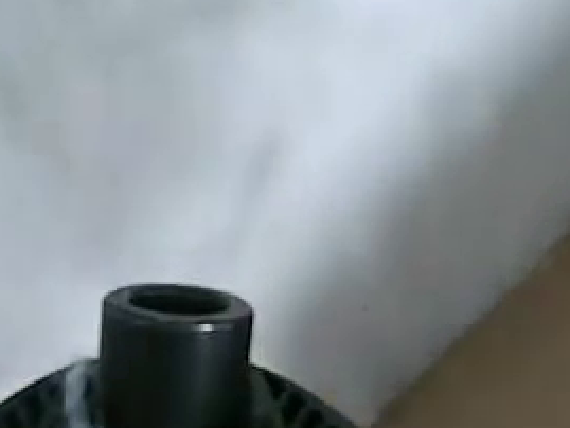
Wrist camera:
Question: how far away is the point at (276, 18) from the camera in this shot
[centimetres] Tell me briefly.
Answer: The distance from the camera to the point at (276, 18) is 14.6 centimetres.

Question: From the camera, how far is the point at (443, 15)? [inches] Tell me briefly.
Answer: In camera coordinates, the point at (443, 15) has a depth of 5.9 inches.

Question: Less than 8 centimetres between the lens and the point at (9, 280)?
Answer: No.

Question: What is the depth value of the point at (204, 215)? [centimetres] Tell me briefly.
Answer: The point at (204, 215) is at a depth of 15.0 centimetres.

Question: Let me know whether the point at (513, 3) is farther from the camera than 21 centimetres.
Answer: No.

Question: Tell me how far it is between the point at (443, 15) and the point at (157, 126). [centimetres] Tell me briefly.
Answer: distance from the point at (443, 15) to the point at (157, 126) is roughly 4.7 centimetres

